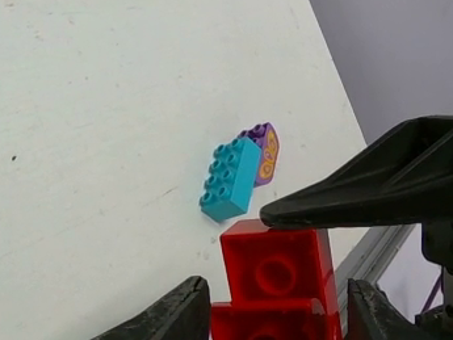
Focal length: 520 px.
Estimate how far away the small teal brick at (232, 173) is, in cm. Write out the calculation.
True span ≈ 6.9 cm
Opposite edges: (219, 221), (242, 138)
Span in the image = √((242 − 219)² + (221 − 138)²) = 86 px
Depth = focal length × true span / span in the image = 520 × 6.9 / 86 = 41.7 cm
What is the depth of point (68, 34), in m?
0.334
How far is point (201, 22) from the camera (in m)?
0.448
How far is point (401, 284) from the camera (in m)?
0.668
